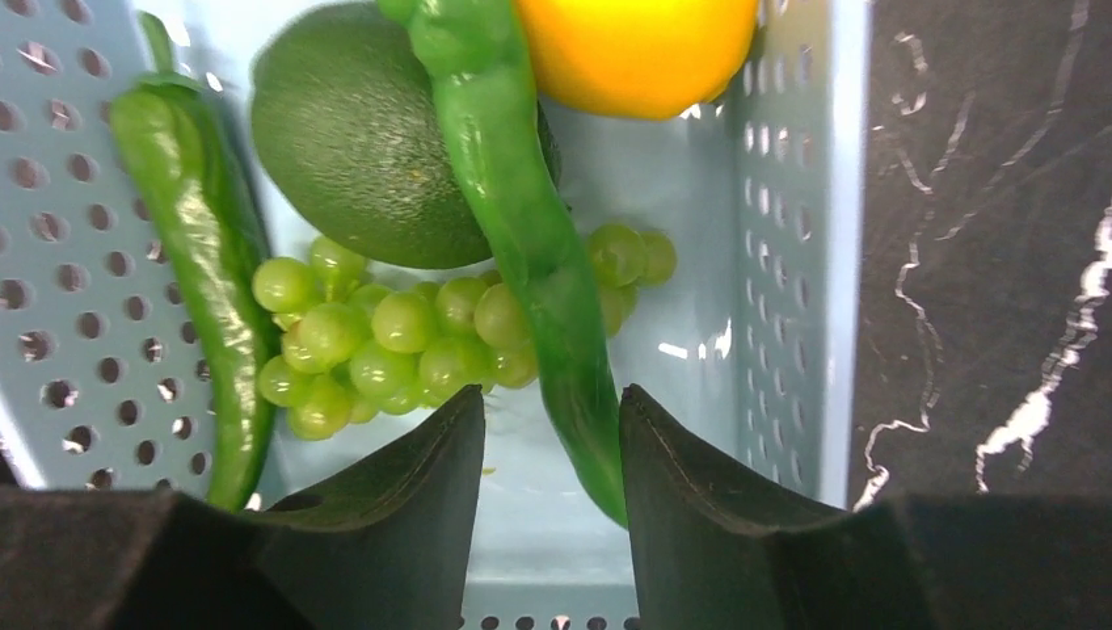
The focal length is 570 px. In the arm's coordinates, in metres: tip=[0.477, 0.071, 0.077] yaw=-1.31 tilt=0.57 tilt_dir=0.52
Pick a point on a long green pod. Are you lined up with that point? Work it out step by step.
Long green pod: at (182, 167)
Spot straight below the gripper: (549, 393)
Offset right in the picture ≈ -0.119 m
Offset up in the picture ≈ 0.055 m
Picture right, in the arm's axes = (cos(yaw), sin(yaw)) = (cos(-1.31), sin(-1.31)) = (0.258, -0.966)
Picture up, in the arm's axes = (-sin(yaw), cos(yaw)) = (0.966, 0.258)
Move = offset right × picture right + offset up × picture up = -0.119 × (0.258, -0.966) + 0.055 × (0.966, 0.258) = (0.022, 0.129) m
New position = tip + move = (0.477, 0.071) + (0.022, 0.129) = (0.499, 0.200) m
Distance to move = √(0.022² + 0.129²) = 0.131 m
Lined up (within 0.02 m)? 0.131 ≥ 0.02, so no
